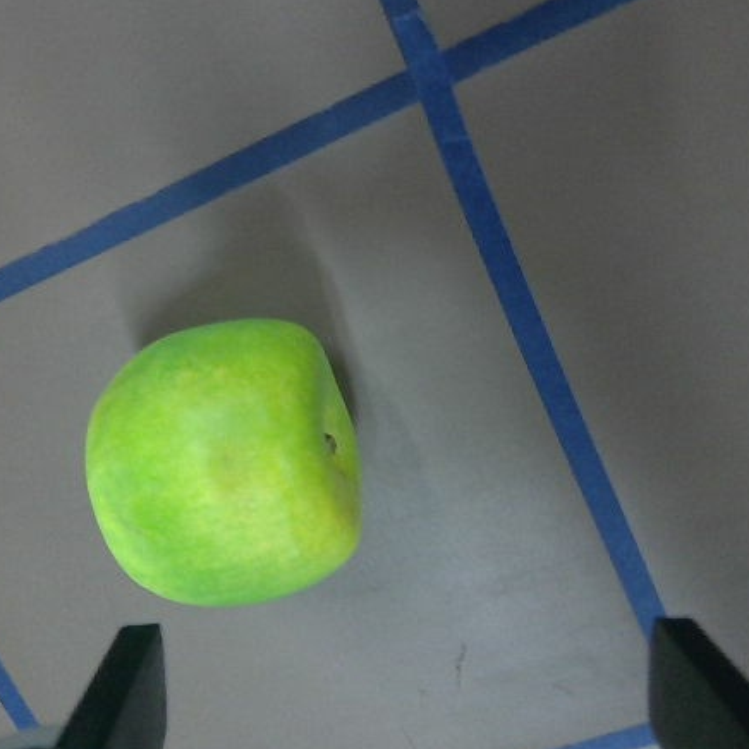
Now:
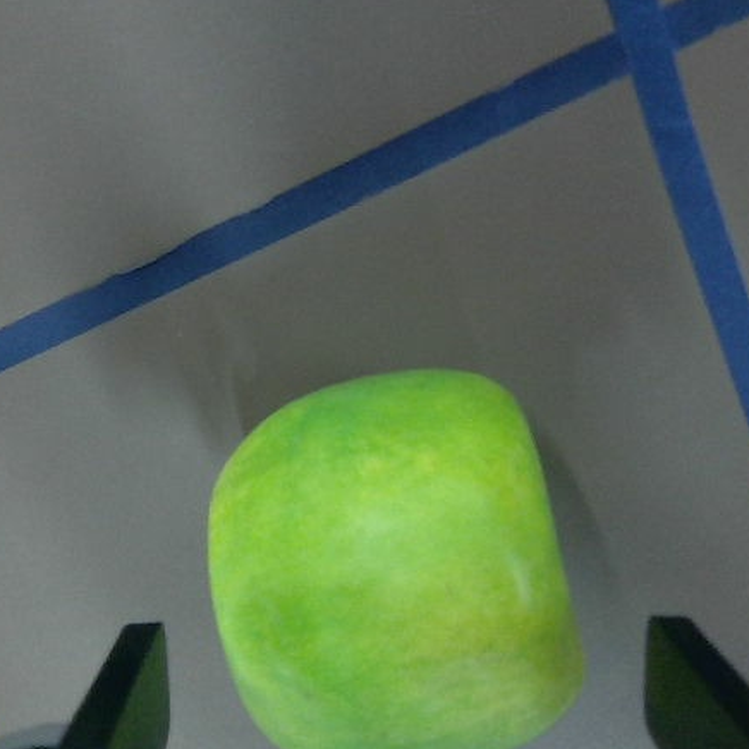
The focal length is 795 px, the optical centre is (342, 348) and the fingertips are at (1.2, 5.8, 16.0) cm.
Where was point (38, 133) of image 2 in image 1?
out of view
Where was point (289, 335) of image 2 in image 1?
[180, 295]
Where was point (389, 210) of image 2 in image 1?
[249, 201]
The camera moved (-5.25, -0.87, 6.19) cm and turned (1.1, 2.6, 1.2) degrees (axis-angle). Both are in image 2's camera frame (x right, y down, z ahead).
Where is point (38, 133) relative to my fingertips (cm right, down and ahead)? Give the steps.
In image 1: out of view, so can't triangulate
Estimated depth ≈ 18.3 cm
Right of the camera = (x - centre x) × depth / focal length = (38 - 342) × 18.3 / 795 = -7.0 cm
Down from the camera = (y - centre y) × depth / focal length = (133 - 348) × 18.3 / 795 = -4.9 cm
From the fingertips = (right, down, depth) - fingertips = (-7.0, -4.9, 18.3) - (1.2, 5.8, 16.0) = (-8.2, -10.7, 2.3) cm
Between the fingers? no
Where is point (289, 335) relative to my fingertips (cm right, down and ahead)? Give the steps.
In image 1: (180, 295)
Lens distortion: small
With the camera's turn undone = (180, 295) rotated by (-1.1, -2.6, -1.2) degrees = (141, 314)
Parallax in x = 141 - 289 = -148 px
Pixels from centre = 141 - 342 = -201 px
Depth = (focal length × move right - pixels from centre × move ahead) / parallax = (795 × (-5.25) - (-201) × 6.19) / (-148) = (-4173.75 - (-1244.19)) / (-148) = -2929.56 / (-148) = 19.8 cm
Right of the camera = (x - centre x) × depth / focal length = (289 - 342) × 19.8 / 795 = -1.3 cm
Down from the camera = (y - centre y) × depth / focal length = (335 - 348) × 19.8 / 795 = -0.3 cm
From the fingertips = (right, down, depth) - fingertips = (-1.3, -0.3, 19.8) - (1.2, 5.8, 16.0) = (-2.5, -6.1, 3.8) cm
Between the fingers? no
